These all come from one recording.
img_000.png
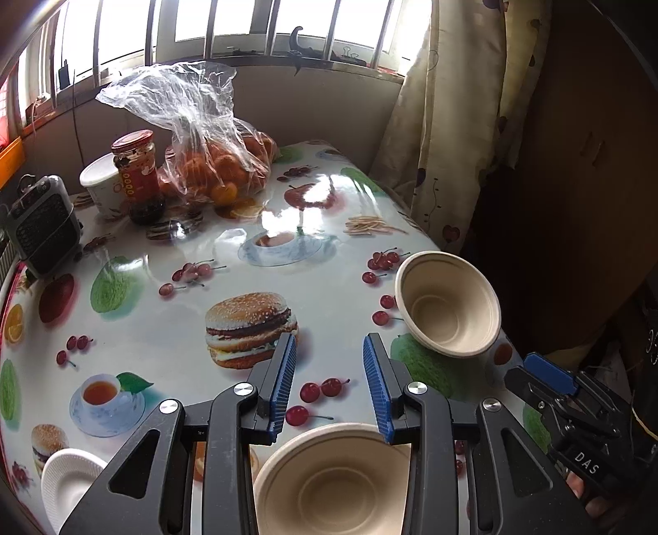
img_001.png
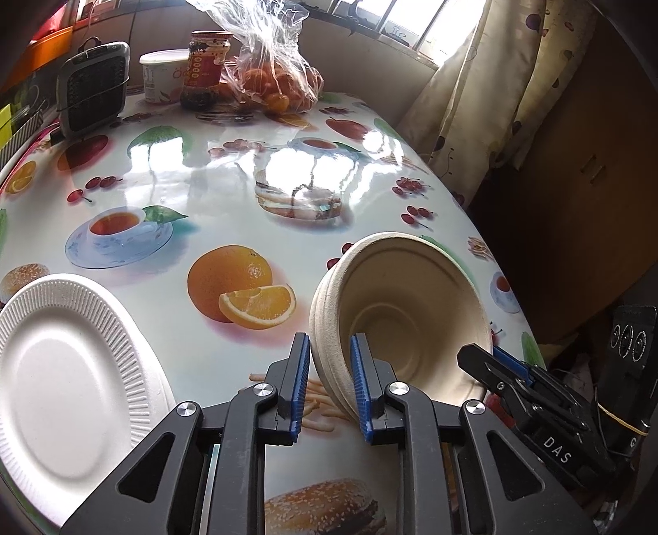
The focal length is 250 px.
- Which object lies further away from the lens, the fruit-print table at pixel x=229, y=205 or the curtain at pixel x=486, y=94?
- the curtain
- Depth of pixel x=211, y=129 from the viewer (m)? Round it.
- approx. 0.27 m
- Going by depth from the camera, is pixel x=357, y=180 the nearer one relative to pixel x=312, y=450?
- no
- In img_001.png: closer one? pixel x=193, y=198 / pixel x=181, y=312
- pixel x=181, y=312
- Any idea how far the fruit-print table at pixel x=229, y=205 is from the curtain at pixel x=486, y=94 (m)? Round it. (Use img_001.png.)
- approx. 0.59 m
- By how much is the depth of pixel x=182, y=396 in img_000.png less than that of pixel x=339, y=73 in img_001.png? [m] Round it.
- 0.33 m
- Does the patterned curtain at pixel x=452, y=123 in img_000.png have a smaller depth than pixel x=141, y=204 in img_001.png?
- no
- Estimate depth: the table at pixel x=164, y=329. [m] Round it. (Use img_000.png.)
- approx. 0.22 m
